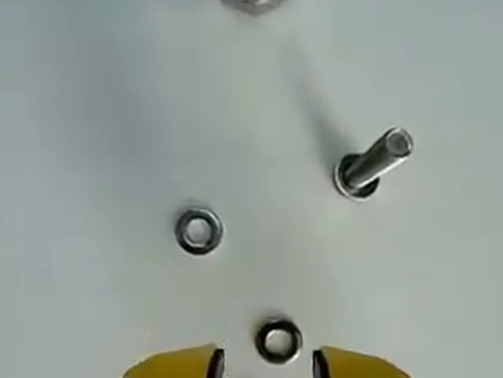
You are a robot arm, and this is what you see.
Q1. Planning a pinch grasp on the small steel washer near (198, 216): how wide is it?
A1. Approx. 20 mm.

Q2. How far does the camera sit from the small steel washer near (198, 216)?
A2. Approx. 161 mm.

